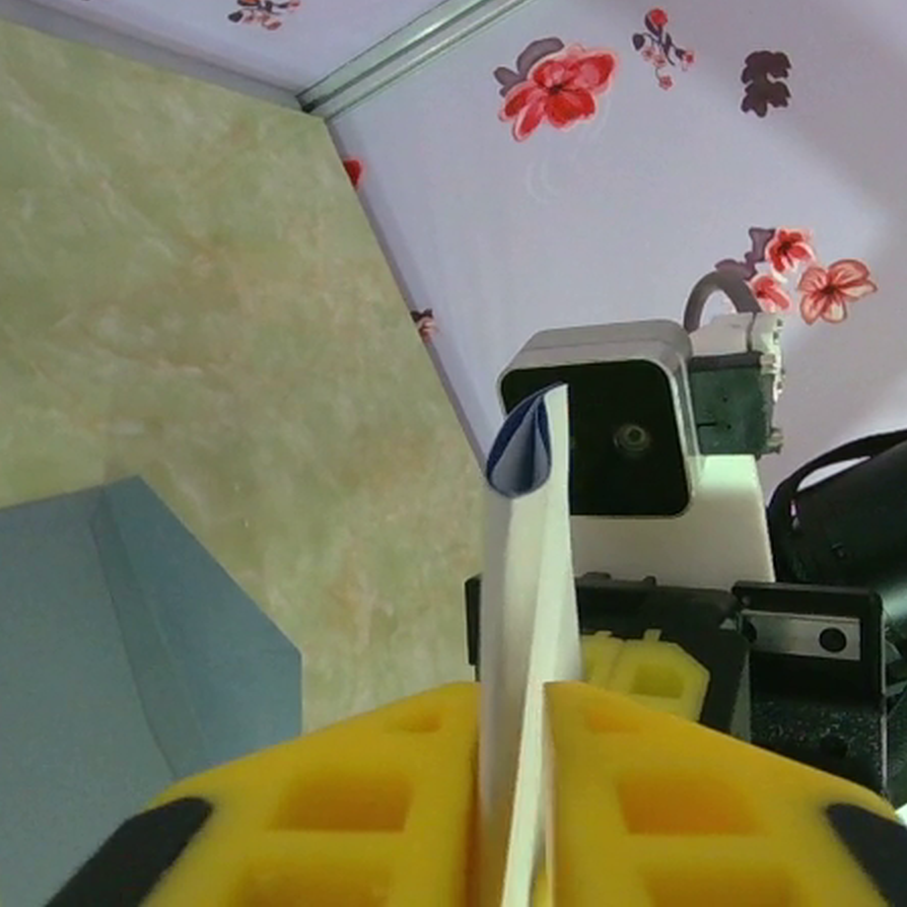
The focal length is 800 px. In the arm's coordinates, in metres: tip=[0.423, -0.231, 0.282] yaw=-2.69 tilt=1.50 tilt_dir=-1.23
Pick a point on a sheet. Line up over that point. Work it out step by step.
Sheet: at (526, 623)
Going straight down, the gripper lands: left of the image
Gap right in the image: about -0.017 m (measured in the arm's xy plane; from this camera angle, the point appears right of the landing spot)
Gap up in the image: about -0.010 m
Image right, in the arm's axes = (cos(yaw), sin(yaw)) = (cos(-2.69), sin(-2.69)) = (-0.900, -0.436)
Image up, in the arm's axes = (-sin(yaw), cos(yaw)) = (0.436, -0.900)
Move = gap right * image right + gap up * image up = -0.017 * (-0.900, -0.436) + (-0.010) * (0.436, -0.900) = (0.011, 0.016) m
Goal = tip + move = (0.423, -0.231) + (0.011, 0.016) = (0.434, -0.215) m
Length of the move = sqrt(0.011^2 + 0.016^2) = 0.019 m
Lined up already (within 0.02 m)? 0.019 < 0.02, so yes
